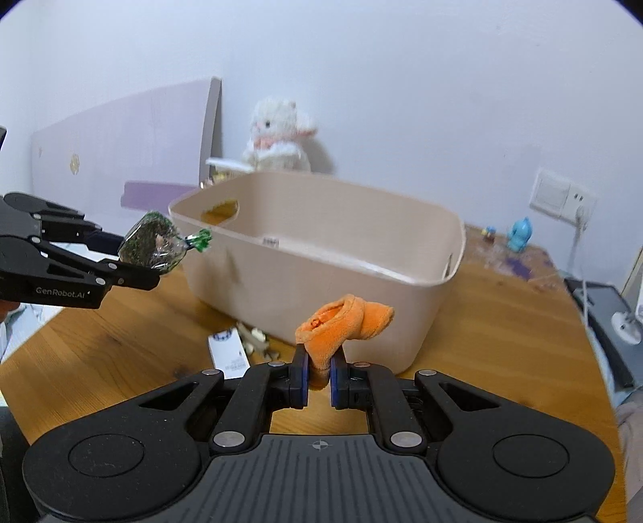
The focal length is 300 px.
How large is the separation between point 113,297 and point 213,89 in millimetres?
564

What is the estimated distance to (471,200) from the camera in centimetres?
57.2

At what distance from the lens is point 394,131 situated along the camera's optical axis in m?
0.558

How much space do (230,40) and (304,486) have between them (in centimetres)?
83.0

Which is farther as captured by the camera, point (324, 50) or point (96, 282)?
point (324, 50)

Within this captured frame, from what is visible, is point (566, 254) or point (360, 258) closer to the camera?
point (360, 258)

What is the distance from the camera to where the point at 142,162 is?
71.3cm

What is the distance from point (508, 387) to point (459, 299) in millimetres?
149

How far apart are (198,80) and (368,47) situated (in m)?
0.420

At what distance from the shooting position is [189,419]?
62 millimetres

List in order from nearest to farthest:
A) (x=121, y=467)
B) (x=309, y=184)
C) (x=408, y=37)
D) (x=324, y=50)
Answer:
(x=121, y=467) → (x=309, y=184) → (x=408, y=37) → (x=324, y=50)

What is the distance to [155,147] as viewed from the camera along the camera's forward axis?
0.680m

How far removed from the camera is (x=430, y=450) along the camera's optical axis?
5.4cm

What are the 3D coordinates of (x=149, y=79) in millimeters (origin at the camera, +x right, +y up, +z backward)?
(-523, 621, -649)

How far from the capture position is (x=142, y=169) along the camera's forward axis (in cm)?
71.9

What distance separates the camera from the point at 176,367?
256 mm

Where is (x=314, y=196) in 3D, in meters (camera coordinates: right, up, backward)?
(-0.009, 0.118, -0.398)

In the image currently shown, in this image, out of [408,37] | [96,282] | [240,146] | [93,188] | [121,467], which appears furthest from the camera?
[93,188]

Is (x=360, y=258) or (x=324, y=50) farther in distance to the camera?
(x=324, y=50)

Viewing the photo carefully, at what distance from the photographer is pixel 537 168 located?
0.475 metres

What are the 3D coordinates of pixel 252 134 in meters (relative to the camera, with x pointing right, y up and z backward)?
(-0.143, 0.309, -0.560)

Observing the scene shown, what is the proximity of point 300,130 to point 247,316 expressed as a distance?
42.2 cm

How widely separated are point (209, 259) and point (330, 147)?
18.62 inches
